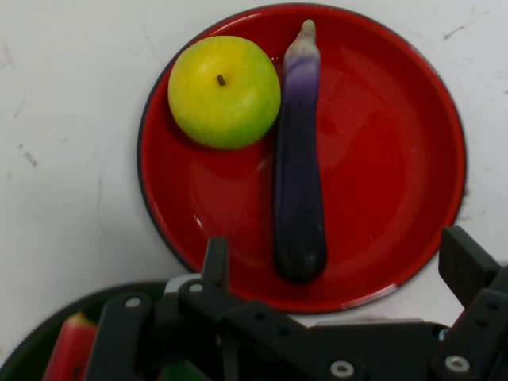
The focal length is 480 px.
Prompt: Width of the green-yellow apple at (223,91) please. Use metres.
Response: 0.078m

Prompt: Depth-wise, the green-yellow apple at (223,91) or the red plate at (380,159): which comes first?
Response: the green-yellow apple

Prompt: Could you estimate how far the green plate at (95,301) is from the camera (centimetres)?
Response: 30.8cm

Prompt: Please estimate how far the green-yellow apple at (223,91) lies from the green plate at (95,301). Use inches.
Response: 6.3in

